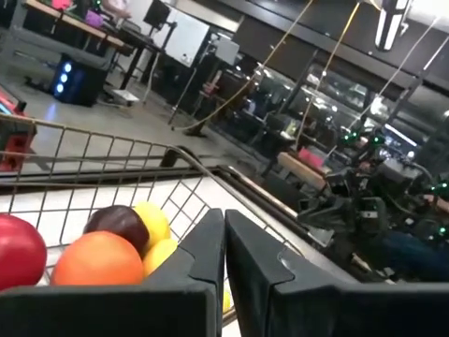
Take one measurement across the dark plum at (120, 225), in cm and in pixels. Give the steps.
Physical span ≈ 6.5 cm
Edge pixels: (92, 214), (149, 237)
Span in pixels = √((149 − 92)² + (237 − 214)²) = 61 px
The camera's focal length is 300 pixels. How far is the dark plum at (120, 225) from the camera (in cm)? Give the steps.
Distance from the camera = focal length × physical span / span in pixels = 300 × 6.5 / 61 = 32.0 cm
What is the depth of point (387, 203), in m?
0.57
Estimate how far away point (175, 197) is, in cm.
58.5
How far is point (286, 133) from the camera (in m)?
4.80
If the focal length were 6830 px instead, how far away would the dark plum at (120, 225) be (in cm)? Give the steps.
Distance from the camera = focal length × physical span / span in pixels = 6830 × 6.5 / 61 = 727.8 cm
